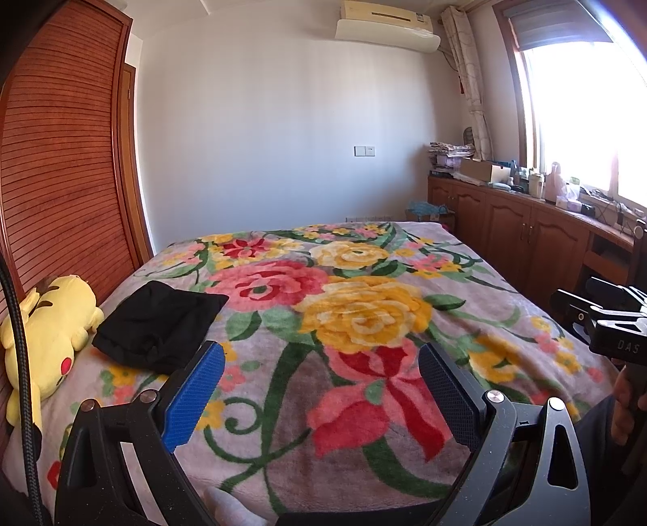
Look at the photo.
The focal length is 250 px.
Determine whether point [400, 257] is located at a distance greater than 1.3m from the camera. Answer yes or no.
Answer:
No.
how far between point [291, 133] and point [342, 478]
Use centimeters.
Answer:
199.2cm.
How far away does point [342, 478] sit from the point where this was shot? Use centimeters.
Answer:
26.2cm.
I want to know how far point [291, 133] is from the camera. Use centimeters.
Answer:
168.8cm.
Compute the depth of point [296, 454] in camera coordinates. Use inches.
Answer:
11.8in.
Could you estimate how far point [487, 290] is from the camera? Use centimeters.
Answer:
65.6cm.
